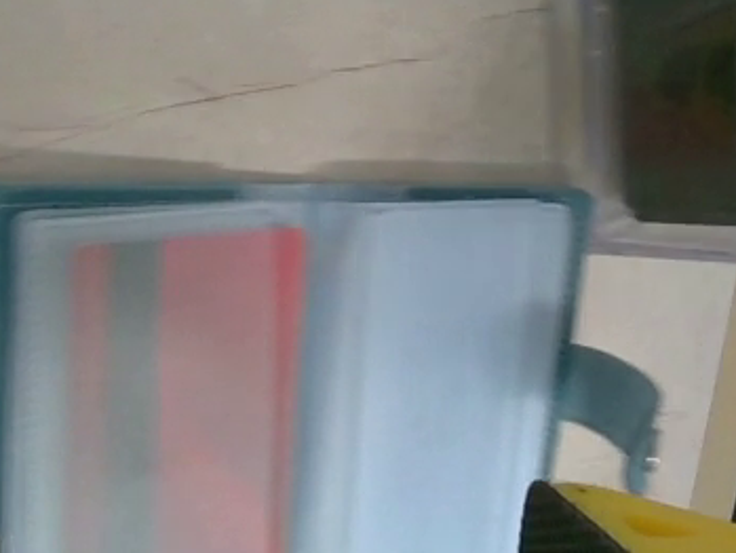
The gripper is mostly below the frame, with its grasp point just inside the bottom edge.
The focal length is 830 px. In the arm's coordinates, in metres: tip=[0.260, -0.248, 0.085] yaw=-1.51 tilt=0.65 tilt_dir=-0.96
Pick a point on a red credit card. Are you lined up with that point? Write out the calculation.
Red credit card: pixel (201, 425)
Where the gripper would land if it went straight down: (64, 381)
Error right in the image ≈ 0.026 m
Error up in the image ≈ -0.013 m
Image right, in the arm's axes = (cos(yaw), sin(yaw)) = (cos(-1.51), sin(-1.51)) = (0.061, -0.998)
Image up, in the arm's axes = (-sin(yaw), cos(yaw)) = (0.998, 0.061)
Move = error right × image right + error up × image up = 0.026 × (0.061, -0.998) + (-0.013) × (0.998, 0.061) = (-0.011, -0.027) m
Target = tip + move = (0.260, -0.248) + (-0.011, -0.027) = (0.249, -0.275) m
Length of the move = √((-0.011)² + (-0.027)²) = 0.029 m
Lined up (within 0.02 m)? 0.029 ≥ 0.02, so no
